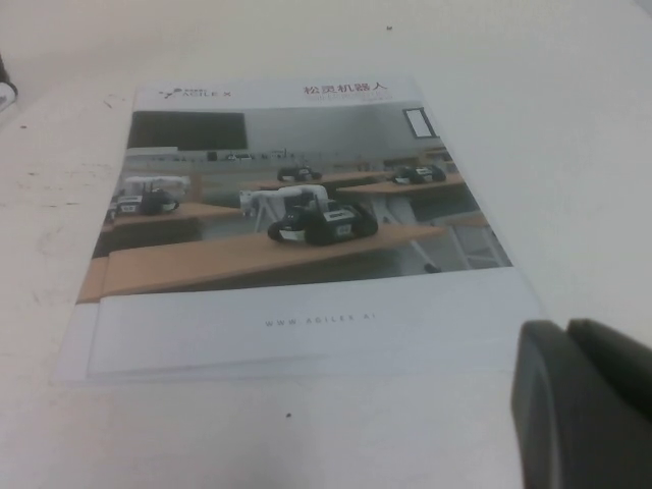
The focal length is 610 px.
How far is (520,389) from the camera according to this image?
0.376 ft

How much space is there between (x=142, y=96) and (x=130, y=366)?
27.0 cm

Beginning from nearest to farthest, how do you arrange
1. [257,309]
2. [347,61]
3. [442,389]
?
[442,389] → [257,309] → [347,61]

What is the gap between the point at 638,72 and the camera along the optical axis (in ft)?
1.72

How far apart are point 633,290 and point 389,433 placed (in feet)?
0.52

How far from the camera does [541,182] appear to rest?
39.3 cm

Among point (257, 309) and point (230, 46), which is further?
point (230, 46)

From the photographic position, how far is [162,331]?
294 mm

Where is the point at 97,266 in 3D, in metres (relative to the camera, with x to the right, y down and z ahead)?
(-0.117, 0.008, 0.330)

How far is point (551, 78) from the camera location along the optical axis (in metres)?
0.51

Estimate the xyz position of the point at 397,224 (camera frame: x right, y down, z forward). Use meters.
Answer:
(0.047, -0.016, 0.358)

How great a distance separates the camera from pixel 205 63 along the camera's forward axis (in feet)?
1.74

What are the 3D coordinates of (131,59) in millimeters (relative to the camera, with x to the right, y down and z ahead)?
(-161, -166, 536)

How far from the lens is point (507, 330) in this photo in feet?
0.97

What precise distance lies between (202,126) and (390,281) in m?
0.20

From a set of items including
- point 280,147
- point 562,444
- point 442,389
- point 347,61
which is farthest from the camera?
point 347,61

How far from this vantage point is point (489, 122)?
454mm

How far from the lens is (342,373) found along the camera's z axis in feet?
0.90

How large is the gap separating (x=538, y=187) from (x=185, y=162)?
22.7cm

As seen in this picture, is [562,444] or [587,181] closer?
[562,444]

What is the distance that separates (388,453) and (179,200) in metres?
0.20

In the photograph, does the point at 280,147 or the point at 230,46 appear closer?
the point at 280,147
